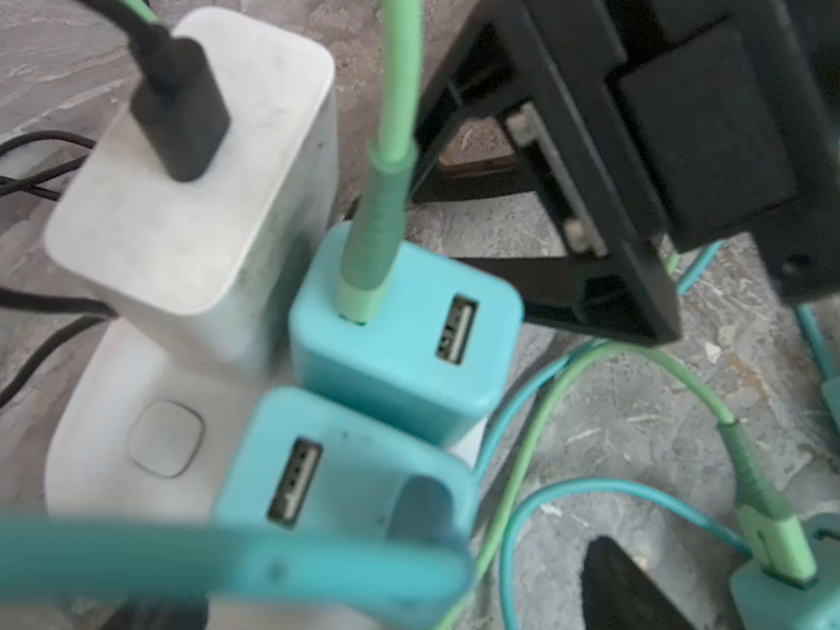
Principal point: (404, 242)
Input: What is the 3D position of the teal charger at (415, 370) relative to the camera, given as x, y, z in meters with axes x right, y down, z forward?
Output: (0.003, 0.017, 0.087)
